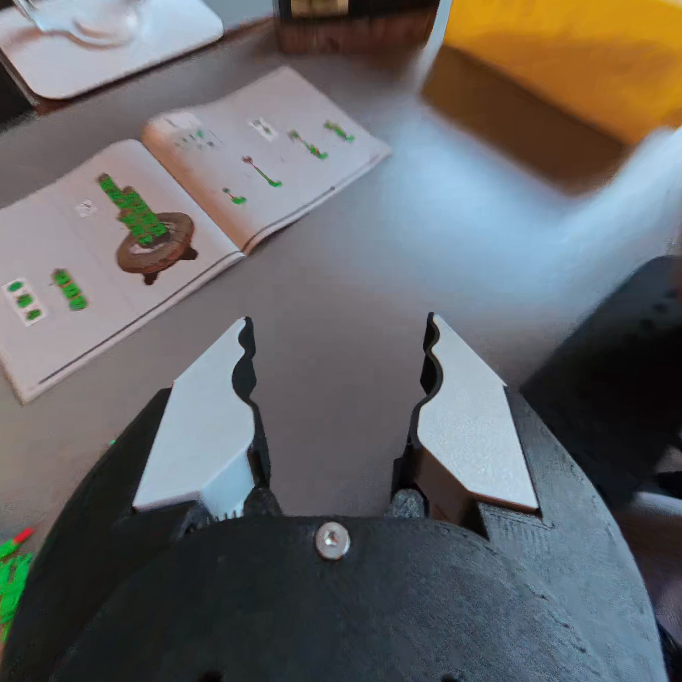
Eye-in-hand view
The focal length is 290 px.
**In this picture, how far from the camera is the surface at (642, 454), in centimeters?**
20.1 cm

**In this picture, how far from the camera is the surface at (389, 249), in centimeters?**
26.9 cm

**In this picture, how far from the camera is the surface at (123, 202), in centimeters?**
26.4 cm

